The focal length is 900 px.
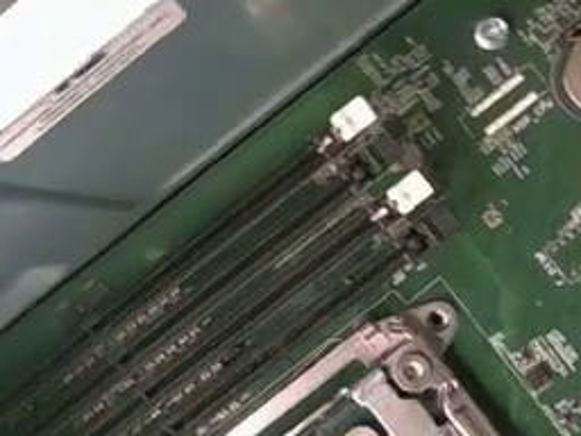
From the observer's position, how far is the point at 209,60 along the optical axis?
0.146 m

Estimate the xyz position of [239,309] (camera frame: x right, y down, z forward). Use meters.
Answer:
(-0.012, 0.023, 0.219)

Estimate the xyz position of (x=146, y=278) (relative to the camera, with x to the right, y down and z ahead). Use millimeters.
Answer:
(-35, 15, 221)

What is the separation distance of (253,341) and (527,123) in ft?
0.280

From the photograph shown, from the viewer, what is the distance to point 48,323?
224 millimetres

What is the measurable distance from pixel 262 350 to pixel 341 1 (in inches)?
3.44

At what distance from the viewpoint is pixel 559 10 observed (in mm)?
218

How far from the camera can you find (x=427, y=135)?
22.0 cm

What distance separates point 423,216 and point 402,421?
1.95 inches

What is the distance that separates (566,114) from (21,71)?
170mm

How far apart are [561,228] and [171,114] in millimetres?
106

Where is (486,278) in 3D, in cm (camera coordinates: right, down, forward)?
(4.8, 1.5, 21.8)

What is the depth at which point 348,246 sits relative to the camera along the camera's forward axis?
0.705 ft

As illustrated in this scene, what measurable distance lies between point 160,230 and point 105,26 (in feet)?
0.501

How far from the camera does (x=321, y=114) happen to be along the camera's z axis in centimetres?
22.1

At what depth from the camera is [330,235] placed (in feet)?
0.710

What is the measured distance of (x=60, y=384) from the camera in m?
0.223

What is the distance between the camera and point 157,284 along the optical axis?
0.718ft
